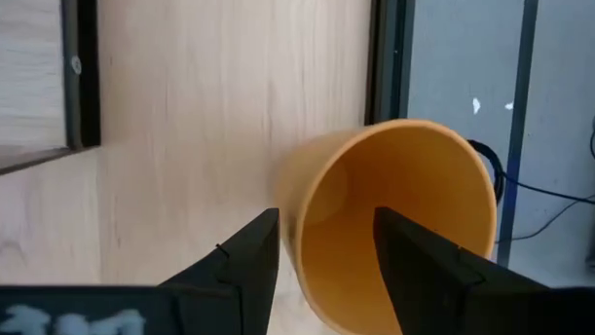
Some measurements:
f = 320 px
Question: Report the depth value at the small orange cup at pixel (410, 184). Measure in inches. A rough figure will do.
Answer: About 6 inches.

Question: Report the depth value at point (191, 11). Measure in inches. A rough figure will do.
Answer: About 7 inches.

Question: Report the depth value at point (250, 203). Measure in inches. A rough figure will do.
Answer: About 8 inches.

